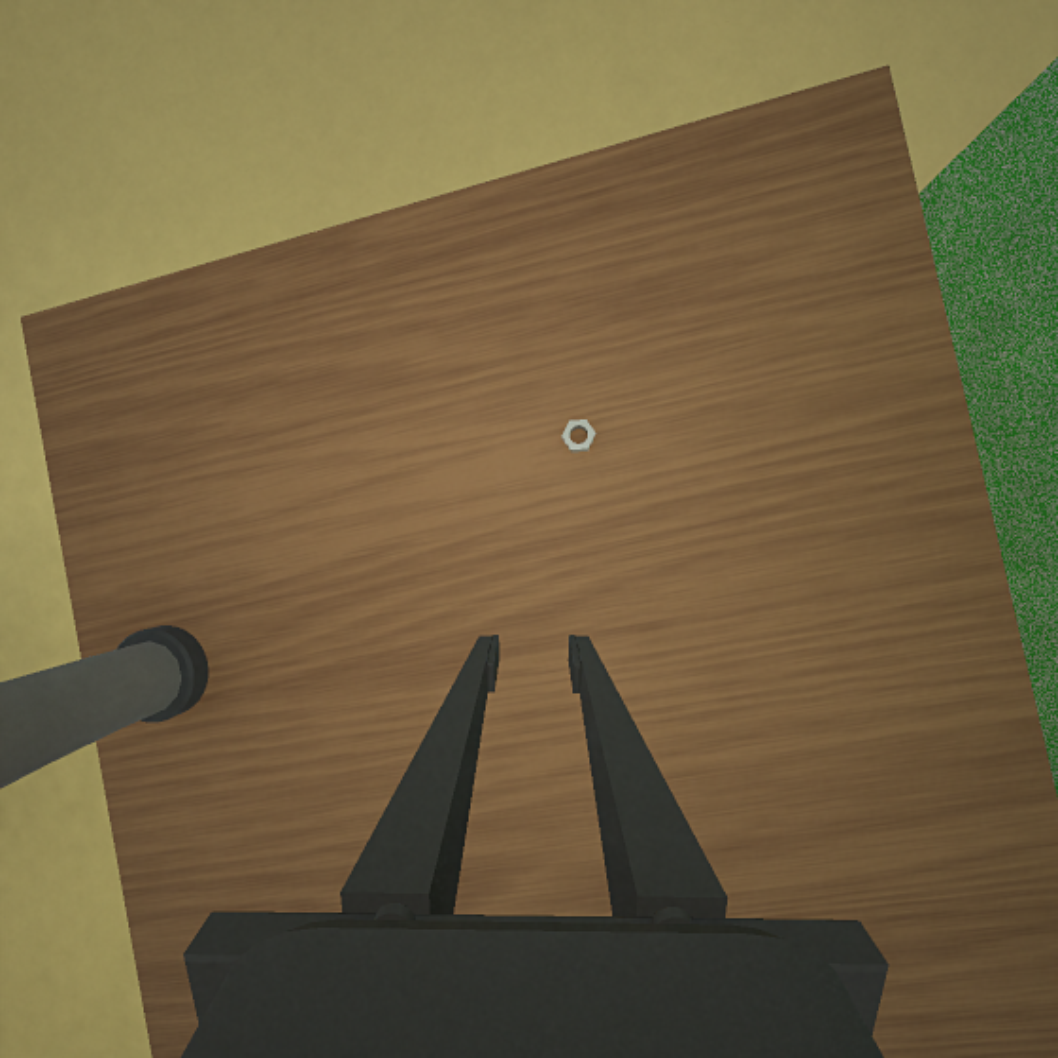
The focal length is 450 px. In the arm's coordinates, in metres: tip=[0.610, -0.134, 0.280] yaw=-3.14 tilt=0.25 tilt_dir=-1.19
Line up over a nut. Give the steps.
Nut: at (579, 426)
Going straight down, the gripper lands at: (559, 574)
Offset right in the image ≈ 0.016 m
Offset up in the image ≈ 0.132 m
Image right, in the arm's axes = (cos(yaw), sin(yaw)) = (cos(-3.14), sin(-3.14)) = (-1.000, -0.002)
Image up, in the arm's axes = (-sin(yaw), cos(yaw)) = (0.002, -1.000)
Move = offset right × image right + offset up × image up = 0.016 × (-1.000, -0.002) + 0.132 × (0.002, -1.000) = (-0.016, -0.132) m
Goal = tip + move = (0.610, -0.134) + (-0.016, -0.132) = (0.594, -0.266) m
Length of the move = √((-0.016)² + (-0.132)²) = 0.133 m
Already lined up (within 0.02 m)? 0.133 ≥ 0.02, so no
